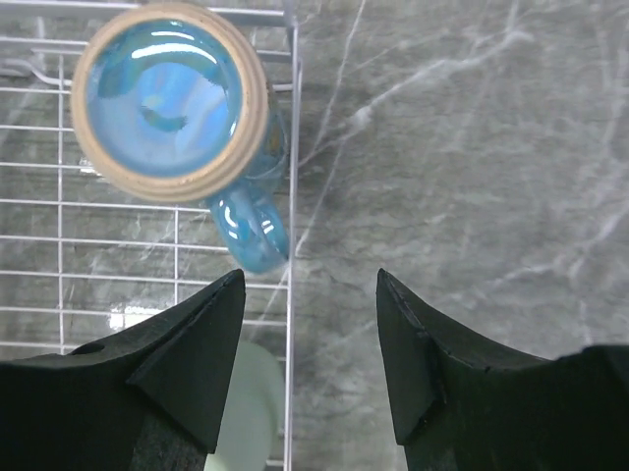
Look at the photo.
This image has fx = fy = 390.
depth of the spot at pixel x=472, y=277
Answer in cm.
Answer:
Roughly 31.9 centimeters.
Checking: how far is the teal blue cup seen at x=169, y=101 from my camera right now in cm?
Answer:
Roughly 15.5 centimeters.
distance camera the spot at pixel x=224, y=455
Answer in cm.
Answer:
Roughly 18.2 centimeters.
does the spot at pixel x=607, y=105 sit further than 22 centimeters away from the lens
Answer:
Yep.
What's the spatial distance between the spot at pixel x=472, y=277 and the teal blue cup seen at x=169, y=101 in cm?
Answer:
Roughly 26.4 centimeters.
